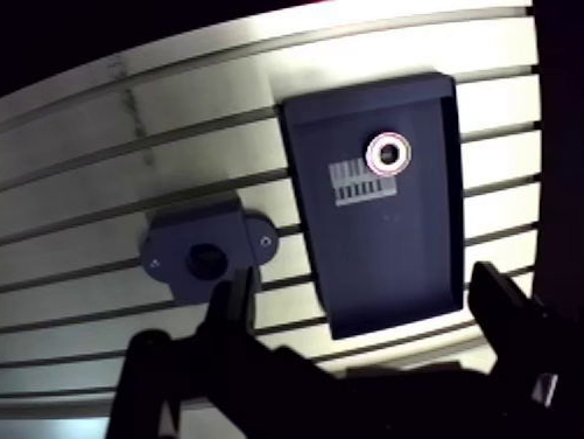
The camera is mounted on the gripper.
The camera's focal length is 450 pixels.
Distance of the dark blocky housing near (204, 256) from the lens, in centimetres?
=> Approx. 36.4 centimetres
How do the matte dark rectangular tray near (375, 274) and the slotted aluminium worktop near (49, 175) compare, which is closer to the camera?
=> The slotted aluminium worktop
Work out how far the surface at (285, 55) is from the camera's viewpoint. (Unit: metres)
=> Approx. 0.310 metres
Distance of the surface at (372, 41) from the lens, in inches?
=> Approx. 12.1 inches
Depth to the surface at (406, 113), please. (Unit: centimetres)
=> Approx. 32.8 centimetres
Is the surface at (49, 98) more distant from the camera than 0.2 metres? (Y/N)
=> Y
